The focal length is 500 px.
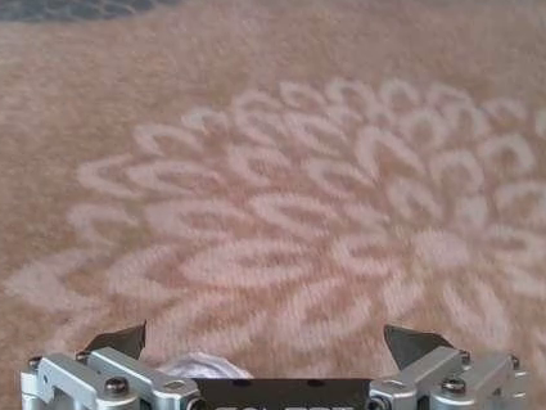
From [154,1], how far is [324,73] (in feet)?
0.862

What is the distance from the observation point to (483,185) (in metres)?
0.338

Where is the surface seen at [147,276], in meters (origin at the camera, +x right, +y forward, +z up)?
(-0.065, 0.256, -0.037)

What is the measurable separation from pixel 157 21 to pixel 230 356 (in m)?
0.435

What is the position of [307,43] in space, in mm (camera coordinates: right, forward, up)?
(34, 515, 163)

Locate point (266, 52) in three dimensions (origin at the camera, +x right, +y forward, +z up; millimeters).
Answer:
(-7, 492, 148)

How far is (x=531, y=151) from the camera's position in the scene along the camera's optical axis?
37.7 cm

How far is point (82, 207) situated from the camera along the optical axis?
297 mm

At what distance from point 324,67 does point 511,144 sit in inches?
6.97

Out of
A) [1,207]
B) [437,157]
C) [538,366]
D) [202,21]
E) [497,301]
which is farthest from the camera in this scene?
[202,21]

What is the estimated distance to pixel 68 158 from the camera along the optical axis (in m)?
0.335

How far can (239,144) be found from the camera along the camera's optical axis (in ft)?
1.179

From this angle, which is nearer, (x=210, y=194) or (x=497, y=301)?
(x=497, y=301)

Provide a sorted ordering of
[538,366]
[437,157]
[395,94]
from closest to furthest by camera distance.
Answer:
[538,366] → [437,157] → [395,94]

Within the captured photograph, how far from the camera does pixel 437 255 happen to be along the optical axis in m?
0.284

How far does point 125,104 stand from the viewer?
0.397 metres

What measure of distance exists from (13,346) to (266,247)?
135 mm

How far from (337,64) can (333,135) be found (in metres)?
0.129

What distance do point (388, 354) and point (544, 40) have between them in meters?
0.466

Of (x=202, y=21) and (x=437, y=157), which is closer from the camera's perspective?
(x=437, y=157)

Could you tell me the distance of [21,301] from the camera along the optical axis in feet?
0.781

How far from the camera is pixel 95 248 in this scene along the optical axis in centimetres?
26.9

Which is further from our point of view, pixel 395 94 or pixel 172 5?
pixel 172 5
